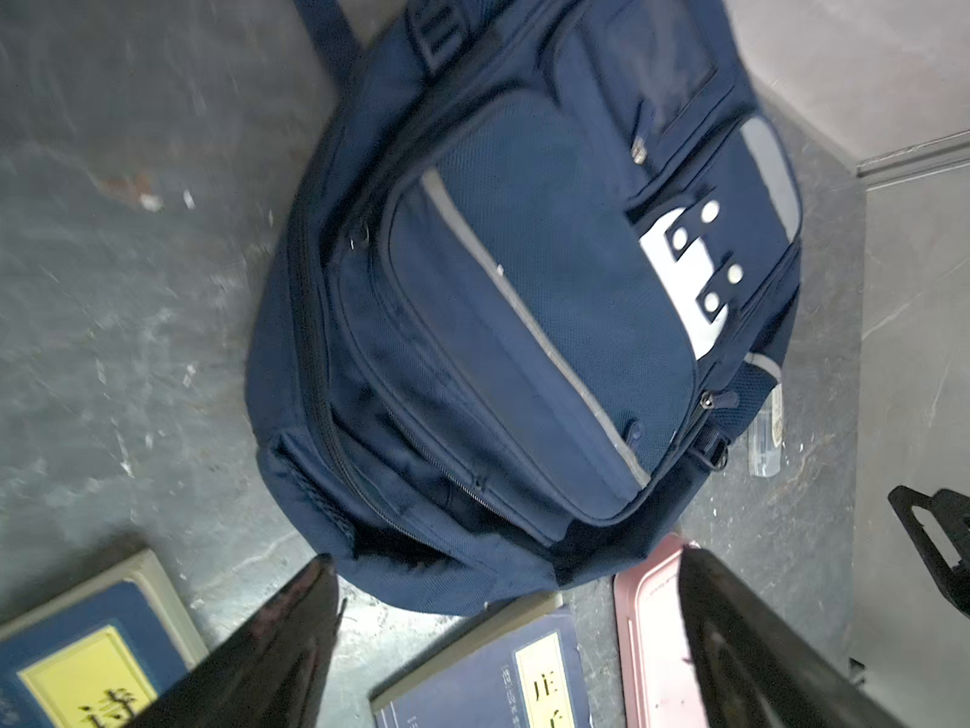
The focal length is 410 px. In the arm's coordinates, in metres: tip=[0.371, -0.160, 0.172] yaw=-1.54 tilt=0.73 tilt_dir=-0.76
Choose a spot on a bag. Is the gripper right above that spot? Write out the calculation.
Bag: at (524, 327)
Going straight down, the gripper lands at: (381, 474)
Gap right in the picture ≈ 0.078 m
Gap up in the picture ≈ 0.065 m
Picture right, in the arm's axes = (cos(yaw), sin(yaw)) = (cos(-1.54), sin(-1.54)) = (0.031, -1.000)
Picture up, in the arm's axes = (-sin(yaw), cos(yaw)) = (1.000, 0.031)
Move = gap right × picture right + gap up × picture up = 0.078 × (0.031, -1.000) + 0.065 × (1.000, 0.031) = (0.067, -0.076) m
New position = tip + move = (0.371, -0.160) + (0.067, -0.076) = (0.438, -0.236) m
Distance to move = √(0.067² + (-0.076)²) = 0.101 m
Lined up (within 0.02 m)? 0.101 ≥ 0.02, so no
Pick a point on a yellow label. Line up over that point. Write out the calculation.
Yellow label: at (540, 658)
Going straight down, the gripper lands at: (381, 474)
Gap right in the picture ≈ 0.119 m
Gap up in the picture ≈ -0.145 m
Picture right, in the arm's axes = (cos(yaw), sin(yaw)) = (cos(-1.54), sin(-1.54)) = (0.031, -1.000)
Picture up, in the arm's axes = (-sin(yaw), cos(yaw)) = (1.000, 0.031)
Move = gap right × picture right + gap up × picture up = 0.119 × (0.031, -1.000) + (-0.145) × (1.000, 0.031) = (-0.141, -0.123) m
New position = tip + move = (0.371, -0.160) + (-0.141, -0.123) = (0.230, -0.283) m
Distance to move = √((-0.141)² + (-0.123)²) = 0.187 m
Lined up to begin with (within 0.02 m)? 0.187 ≥ 0.02, so no
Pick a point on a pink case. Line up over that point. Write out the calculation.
Pink case: at (661, 691)
Going straight down, the gripper lands at: (381, 474)
Gap right in the picture ≈ 0.236 m
Gap up in the picture ≈ -0.208 m
Picture right, in the arm's axes = (cos(yaw), sin(yaw)) = (cos(-1.54), sin(-1.54)) = (0.031, -1.000)
Picture up, in the arm's axes = (-sin(yaw), cos(yaw)) = (1.000, 0.031)
Move = gap right × picture right + gap up × picture up = 0.236 × (0.031, -1.000) + (-0.208) × (1.000, 0.031) = (-0.201, -0.242) m
New position = tip + move = (0.371, -0.160) + (-0.201, -0.242) = (0.170, -0.402) m
Distance to move = √((-0.201)² + (-0.242)²) = 0.315 m
Lined up to begin with (within 0.02 m)? 0.315 ≥ 0.02, so no
